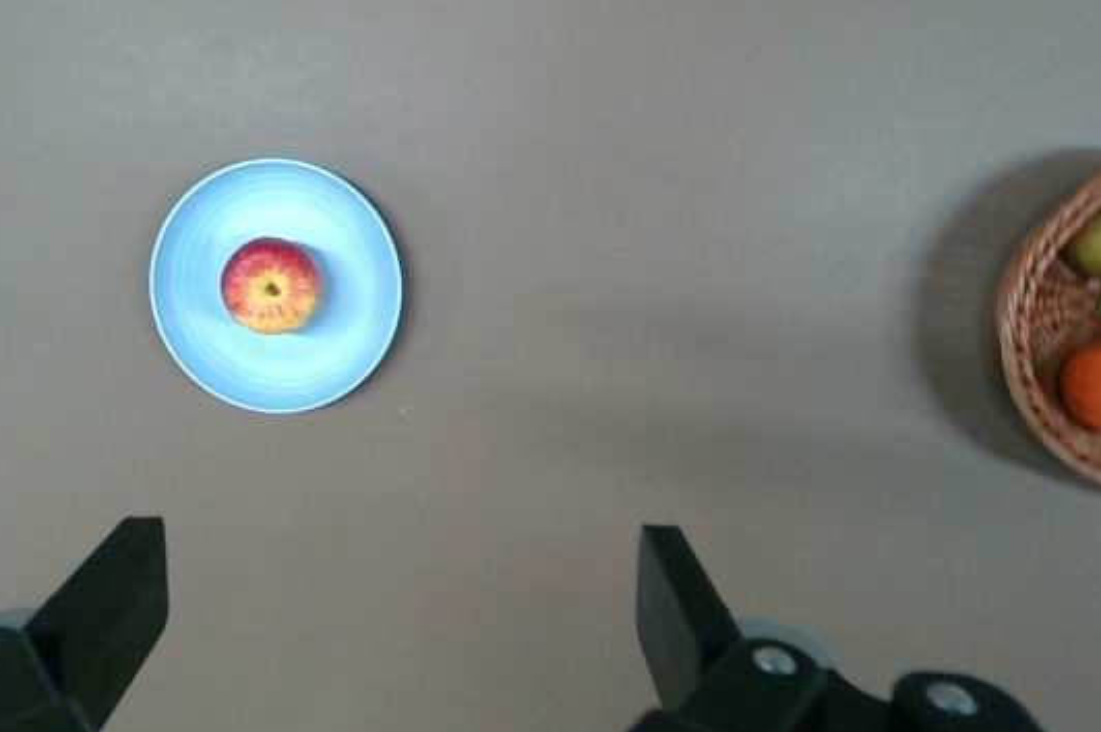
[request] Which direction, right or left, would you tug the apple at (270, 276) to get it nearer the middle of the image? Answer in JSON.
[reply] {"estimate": "right"}
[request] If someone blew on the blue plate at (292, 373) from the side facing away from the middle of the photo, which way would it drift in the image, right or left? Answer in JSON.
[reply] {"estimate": "right"}
